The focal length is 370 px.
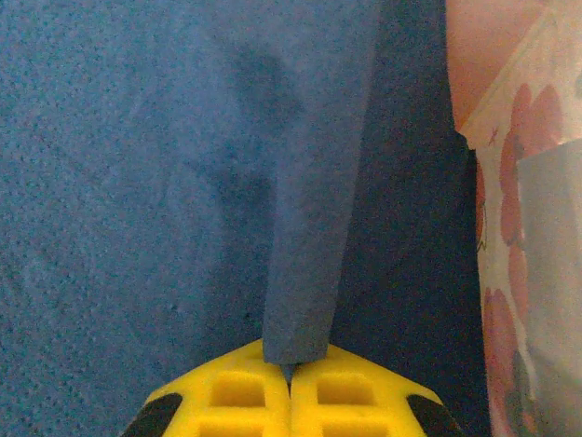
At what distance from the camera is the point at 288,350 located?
0.076 m

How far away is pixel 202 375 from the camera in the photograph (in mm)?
70

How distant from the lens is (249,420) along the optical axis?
0.058 metres

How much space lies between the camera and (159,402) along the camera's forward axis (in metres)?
0.061

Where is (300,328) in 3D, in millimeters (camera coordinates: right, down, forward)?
(2, 23, 76)

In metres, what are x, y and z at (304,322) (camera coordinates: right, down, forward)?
(0.003, 0.022, 0.076)

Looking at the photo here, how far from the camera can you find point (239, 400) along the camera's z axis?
72 mm

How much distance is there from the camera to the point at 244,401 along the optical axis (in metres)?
0.072

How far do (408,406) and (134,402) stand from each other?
7.9cm

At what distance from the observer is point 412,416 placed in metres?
0.057

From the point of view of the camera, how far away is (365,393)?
69 millimetres

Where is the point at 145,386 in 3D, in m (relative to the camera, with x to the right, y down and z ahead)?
(-0.042, 0.048, 0.104)

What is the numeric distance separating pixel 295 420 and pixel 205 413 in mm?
15

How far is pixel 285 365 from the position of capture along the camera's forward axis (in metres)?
0.073
